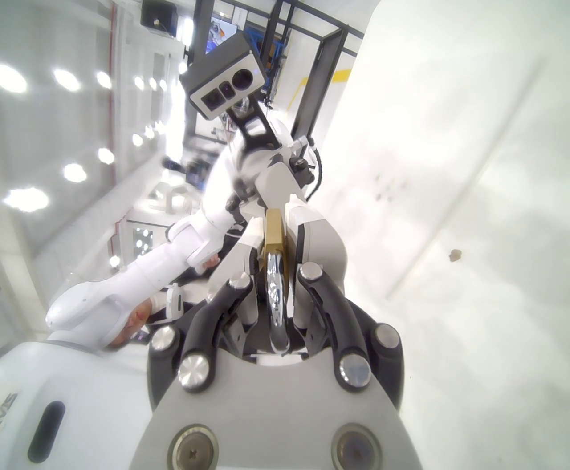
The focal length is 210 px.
**Question:** The spot at pixel [512, 147]: more than 7.8 cm from the lens or not?
**Answer:** Yes.

**Question:** If I'm looking through this camera, how far away is the spot at pixel [139, 15]?
**Answer:** Around 335.0 cm.

**Question:** Determine whether the spot at pixel [114, 101] is positioned farther from the camera than the spot at pixel [465, 300].
**Answer:** Yes.

**Question:** Which one is farther, camera-wise: the spot at pixel [268, 29] or the spot at pixel [344, 98]?
**Answer:** The spot at pixel [268, 29].

**Question:** How far is the spot at pixel [67, 50] away from the spot at pixel [512, 147]?
**Answer:** Around 476.6 cm.

